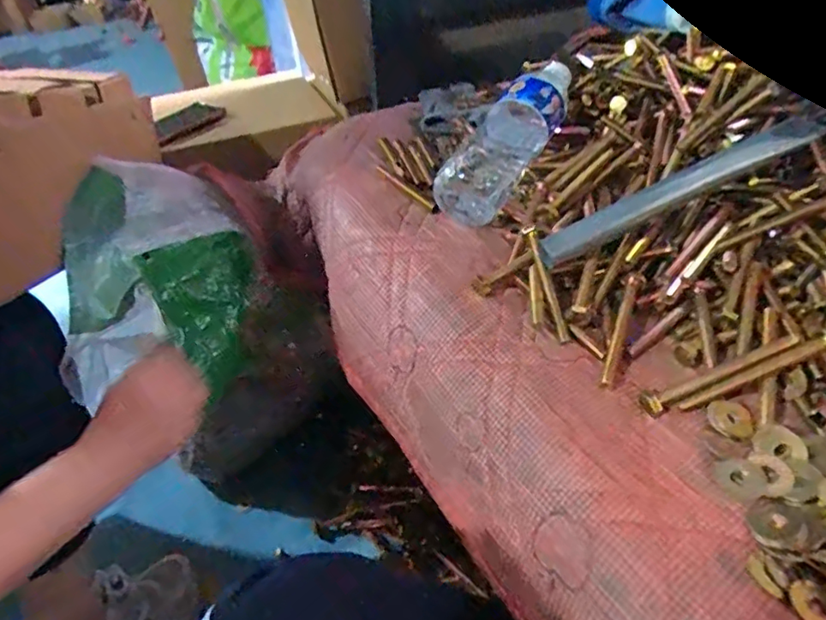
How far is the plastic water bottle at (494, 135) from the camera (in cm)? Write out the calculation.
Edge pixels: (556, 60), (447, 216)
True span ≈ 18.5 cm
Span in the image = √((556 − 447)² + (216 − 60)²) = 190 px
Focal length ≈ 550 px
Depth = focal length × true span / span in the image = 550 × 18.5 / 190 = 53.6 cm
